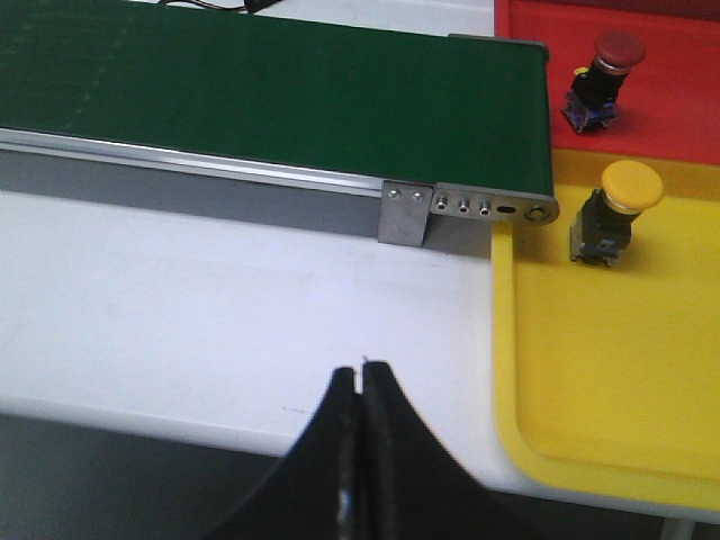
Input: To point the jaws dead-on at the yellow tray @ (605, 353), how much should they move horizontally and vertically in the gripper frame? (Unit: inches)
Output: right 6.2 and down 4.6
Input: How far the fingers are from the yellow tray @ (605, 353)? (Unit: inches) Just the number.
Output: 11.7
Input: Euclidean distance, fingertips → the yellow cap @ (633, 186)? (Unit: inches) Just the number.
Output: 11.6
